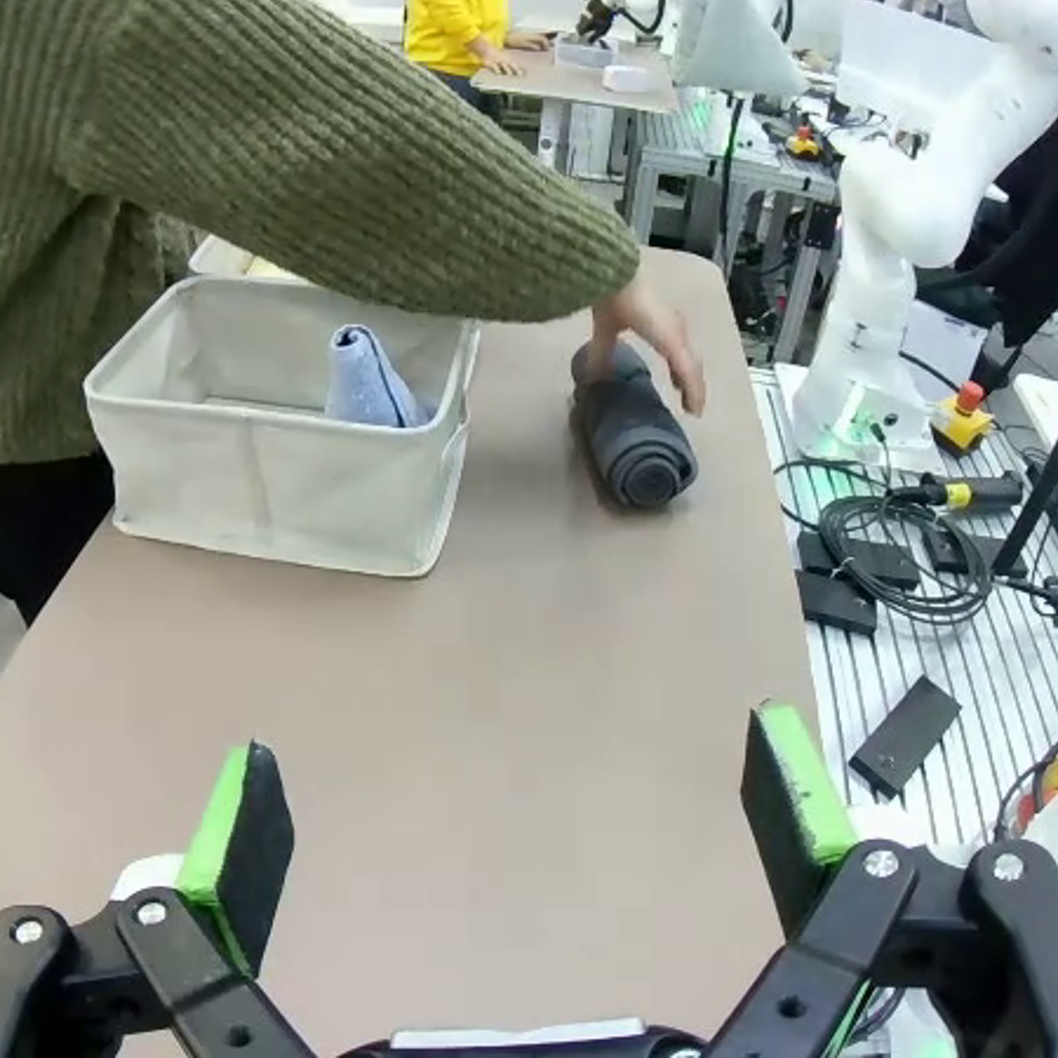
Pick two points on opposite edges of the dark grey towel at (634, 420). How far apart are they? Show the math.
True size ≈ 8.1 cm
Opposite edges: (583, 446), (663, 406)
Apparent size = sqrt((663 - 583)^2 + (446 - 406)^2) = 89 px
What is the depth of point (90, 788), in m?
0.507
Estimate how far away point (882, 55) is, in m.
2.227
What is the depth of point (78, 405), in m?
0.763
